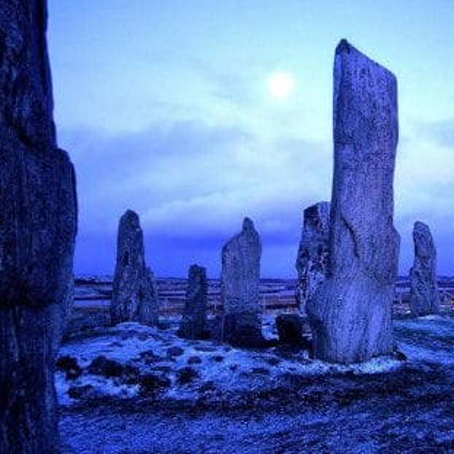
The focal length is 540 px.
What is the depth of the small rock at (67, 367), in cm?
676.6
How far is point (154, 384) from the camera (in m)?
6.525
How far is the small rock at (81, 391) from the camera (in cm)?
626.8
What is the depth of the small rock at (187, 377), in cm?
671.5
